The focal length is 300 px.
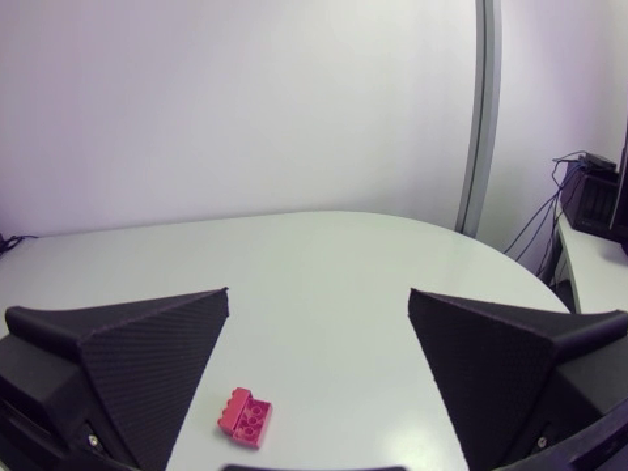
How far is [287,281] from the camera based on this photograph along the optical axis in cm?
59.0

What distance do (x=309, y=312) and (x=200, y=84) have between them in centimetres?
62.1

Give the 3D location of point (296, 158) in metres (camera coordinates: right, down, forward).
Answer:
(-0.050, -0.214, 0.818)

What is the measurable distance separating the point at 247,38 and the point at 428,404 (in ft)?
2.801

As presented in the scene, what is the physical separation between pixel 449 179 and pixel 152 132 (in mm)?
947

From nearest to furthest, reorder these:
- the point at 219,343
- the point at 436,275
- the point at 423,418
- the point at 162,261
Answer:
the point at 423,418, the point at 219,343, the point at 436,275, the point at 162,261

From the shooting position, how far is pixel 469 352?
0.225 ft

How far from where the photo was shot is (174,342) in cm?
7.3

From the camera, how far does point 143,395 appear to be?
57mm

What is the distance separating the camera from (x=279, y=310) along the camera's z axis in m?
0.518

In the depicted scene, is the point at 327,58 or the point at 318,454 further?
the point at 327,58

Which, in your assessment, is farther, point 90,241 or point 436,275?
point 90,241

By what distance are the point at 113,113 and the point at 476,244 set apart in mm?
1056

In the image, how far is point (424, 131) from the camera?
838 millimetres

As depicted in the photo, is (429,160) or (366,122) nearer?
(366,122)

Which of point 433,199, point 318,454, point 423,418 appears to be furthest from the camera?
point 433,199

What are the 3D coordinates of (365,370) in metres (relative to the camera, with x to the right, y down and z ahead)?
(0.073, 0.197, 0.396)

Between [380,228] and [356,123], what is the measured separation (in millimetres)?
302

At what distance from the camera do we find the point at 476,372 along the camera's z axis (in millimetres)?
64

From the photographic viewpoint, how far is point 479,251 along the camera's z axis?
661mm

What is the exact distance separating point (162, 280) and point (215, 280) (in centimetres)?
12.5

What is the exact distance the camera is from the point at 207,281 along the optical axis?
1.936ft

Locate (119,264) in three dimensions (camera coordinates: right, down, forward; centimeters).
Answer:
(-48.8, 8.0, 63.3)
